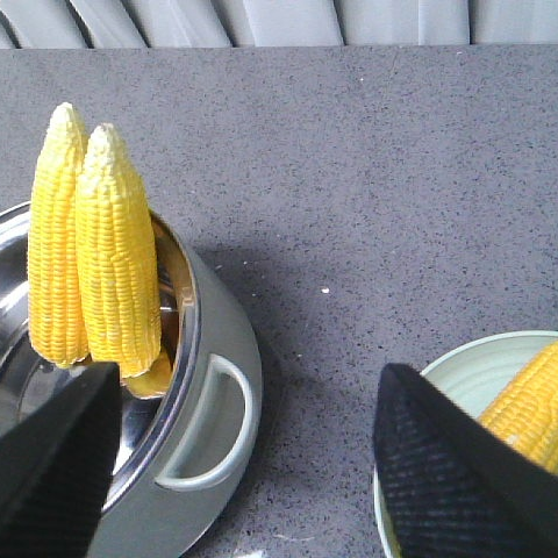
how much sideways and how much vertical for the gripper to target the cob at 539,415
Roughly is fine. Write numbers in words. right by one hundred fifty-nine millimetres, down by one hundred twenty millimetres
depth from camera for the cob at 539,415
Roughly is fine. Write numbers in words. three hundred fifteen millimetres
